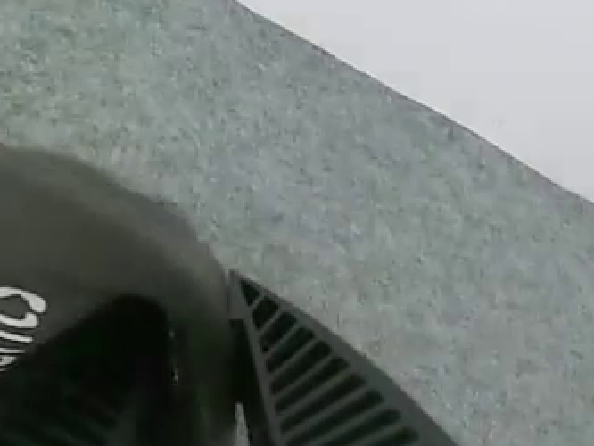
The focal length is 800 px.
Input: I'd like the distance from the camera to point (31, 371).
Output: 10.4 centimeters from the camera.
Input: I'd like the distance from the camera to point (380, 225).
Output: 53.4 centimeters from the camera.
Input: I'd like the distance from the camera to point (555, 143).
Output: 61.8 centimeters from the camera.
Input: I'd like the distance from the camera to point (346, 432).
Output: 9.8 centimeters from the camera.
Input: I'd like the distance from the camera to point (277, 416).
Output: 10.2 centimeters from the camera.
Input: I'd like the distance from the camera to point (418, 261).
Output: 53.9 centimeters from the camera.
